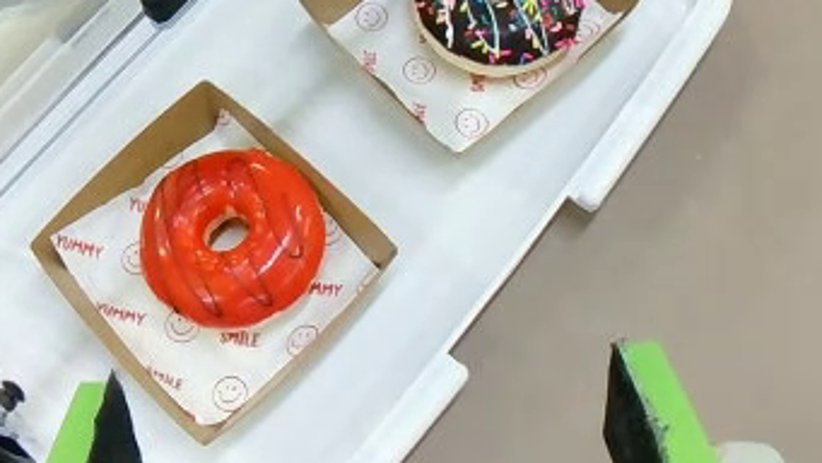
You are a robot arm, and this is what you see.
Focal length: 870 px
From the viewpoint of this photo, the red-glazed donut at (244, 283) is 399 mm away.
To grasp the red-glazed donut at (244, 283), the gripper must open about 90 mm.
